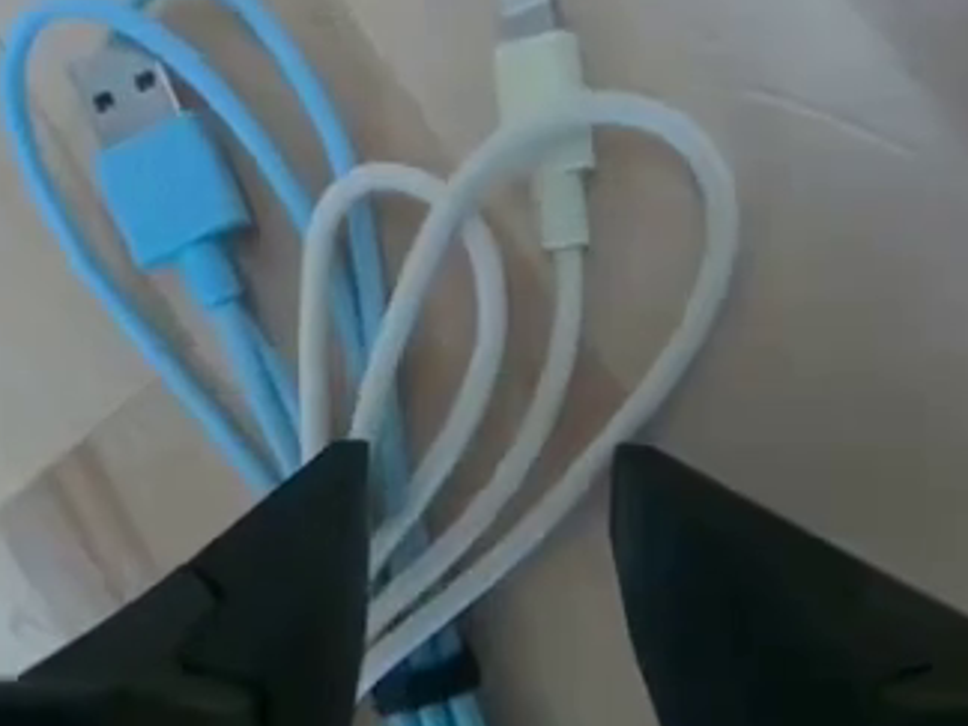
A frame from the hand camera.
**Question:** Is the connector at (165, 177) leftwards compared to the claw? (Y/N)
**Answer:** Y.

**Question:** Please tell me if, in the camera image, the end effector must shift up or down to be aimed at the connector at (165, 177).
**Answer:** Up.

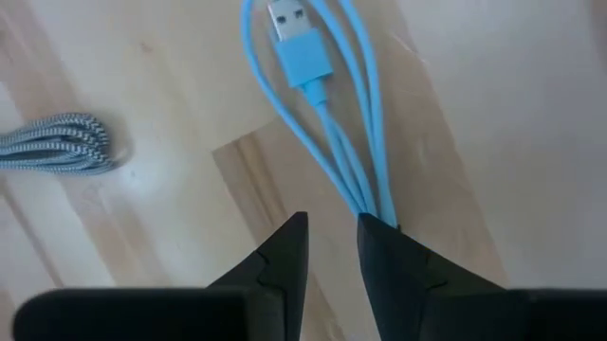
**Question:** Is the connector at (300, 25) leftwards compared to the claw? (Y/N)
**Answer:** Y.

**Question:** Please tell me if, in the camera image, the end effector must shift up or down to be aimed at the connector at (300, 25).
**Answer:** Up.

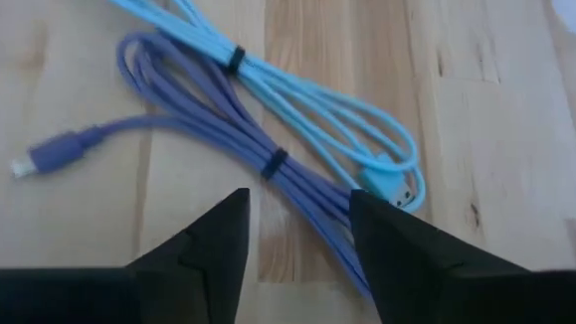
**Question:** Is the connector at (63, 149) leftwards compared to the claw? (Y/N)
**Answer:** Y.

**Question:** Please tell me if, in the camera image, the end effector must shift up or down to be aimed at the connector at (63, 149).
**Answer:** Up.

